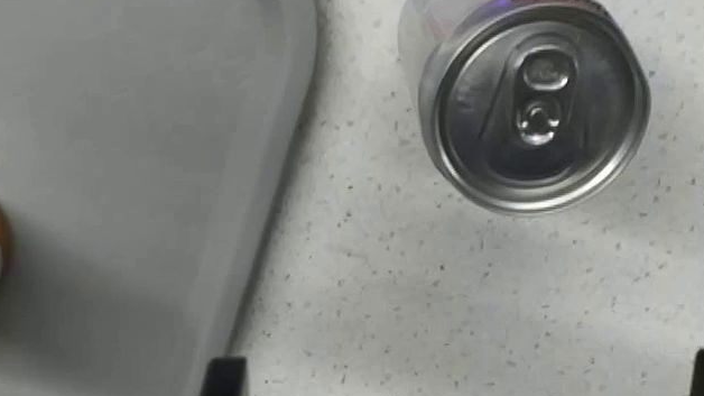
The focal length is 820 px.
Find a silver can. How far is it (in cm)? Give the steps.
Location: (515, 52)
Opposite edges: (421, 125), (618, 26)
Apparent size = √((618 - 421)² + (125 - 26)²) = 220 px
Actual size ≈ 5.1 cm
Distance from the camera = focal length × actual size / apparent size = 820 × 5.1 / 220 = 19.0 cm
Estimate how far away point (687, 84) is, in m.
0.30
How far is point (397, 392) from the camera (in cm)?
36.9
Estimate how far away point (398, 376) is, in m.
0.36
